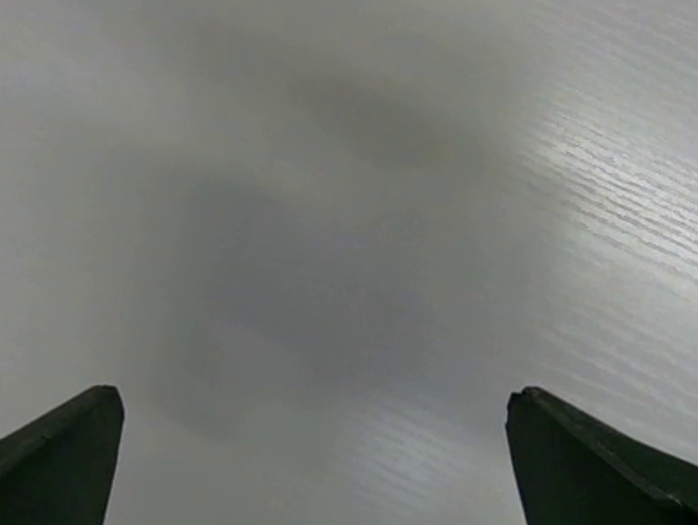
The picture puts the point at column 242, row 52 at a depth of 8.9in.
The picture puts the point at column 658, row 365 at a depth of 8.7in.
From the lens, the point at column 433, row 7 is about 8.5in away.
